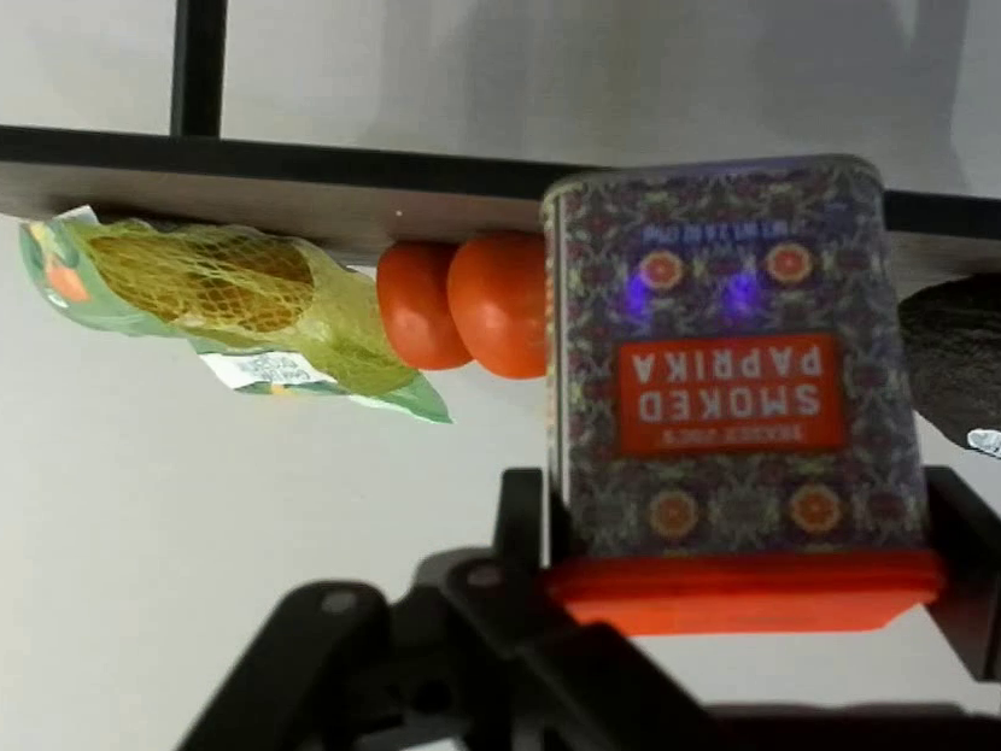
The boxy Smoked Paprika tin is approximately 0.06 m in width.
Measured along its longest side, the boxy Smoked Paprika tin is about 0.08 m.
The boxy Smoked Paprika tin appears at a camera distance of 0.14 m.
